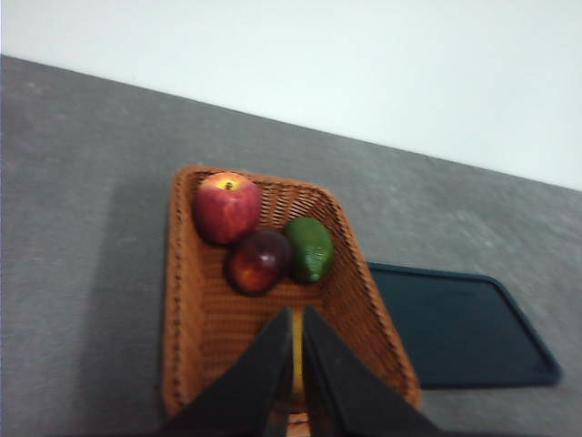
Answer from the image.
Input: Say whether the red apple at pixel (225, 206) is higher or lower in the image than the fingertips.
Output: Higher
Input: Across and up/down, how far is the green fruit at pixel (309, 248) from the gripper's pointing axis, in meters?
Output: Right by 0.011 m and down by 0.104 m
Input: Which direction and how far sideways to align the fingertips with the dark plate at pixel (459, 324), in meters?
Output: Right by 0.192 m
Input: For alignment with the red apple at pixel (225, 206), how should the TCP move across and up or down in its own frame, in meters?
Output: Left by 0.072 m and down by 0.059 m
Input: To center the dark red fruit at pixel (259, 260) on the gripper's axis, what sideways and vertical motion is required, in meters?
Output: Left by 0.036 m and down by 0.096 m
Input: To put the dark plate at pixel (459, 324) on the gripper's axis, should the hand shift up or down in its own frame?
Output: Down
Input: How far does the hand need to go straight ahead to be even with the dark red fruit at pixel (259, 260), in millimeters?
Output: 234 mm
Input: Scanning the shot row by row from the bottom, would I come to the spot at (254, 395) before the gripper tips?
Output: Yes
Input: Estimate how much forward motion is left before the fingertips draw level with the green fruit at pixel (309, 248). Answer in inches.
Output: 10.9 in
